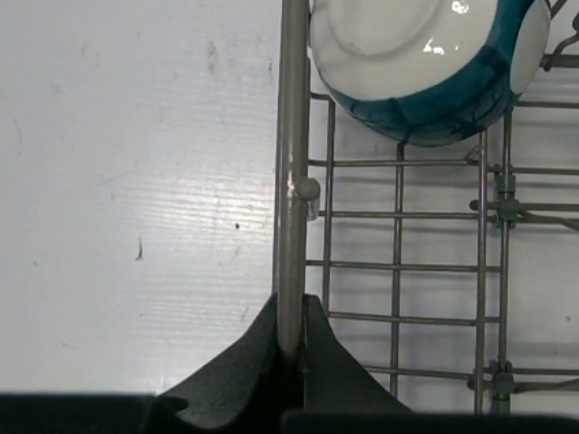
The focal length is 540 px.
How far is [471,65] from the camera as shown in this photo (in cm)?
22.3

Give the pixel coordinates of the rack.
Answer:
(289, 89)

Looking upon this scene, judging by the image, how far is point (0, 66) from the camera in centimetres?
36.8

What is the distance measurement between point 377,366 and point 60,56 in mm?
288

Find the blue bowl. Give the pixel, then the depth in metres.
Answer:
(429,25), 0.221 metres

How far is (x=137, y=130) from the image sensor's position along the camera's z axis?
14.05 inches

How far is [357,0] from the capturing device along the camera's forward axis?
23.4 centimetres

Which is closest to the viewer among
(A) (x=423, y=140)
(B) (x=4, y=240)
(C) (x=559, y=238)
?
(A) (x=423, y=140)

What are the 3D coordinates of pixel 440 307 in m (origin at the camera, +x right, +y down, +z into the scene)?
(0.094, 0.057, 0.328)

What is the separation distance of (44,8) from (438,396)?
36.0 centimetres

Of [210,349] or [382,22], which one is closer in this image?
[382,22]

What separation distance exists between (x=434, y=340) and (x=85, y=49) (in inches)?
11.61

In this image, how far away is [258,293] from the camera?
0.341 meters

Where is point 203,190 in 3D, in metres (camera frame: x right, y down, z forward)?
(-0.055, -0.016, 0.350)

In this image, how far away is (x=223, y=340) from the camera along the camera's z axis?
1.117 ft

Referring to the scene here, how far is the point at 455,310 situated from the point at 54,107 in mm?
291

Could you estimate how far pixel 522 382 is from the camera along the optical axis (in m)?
0.315

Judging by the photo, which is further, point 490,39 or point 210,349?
point 210,349

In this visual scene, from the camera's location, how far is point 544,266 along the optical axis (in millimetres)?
325
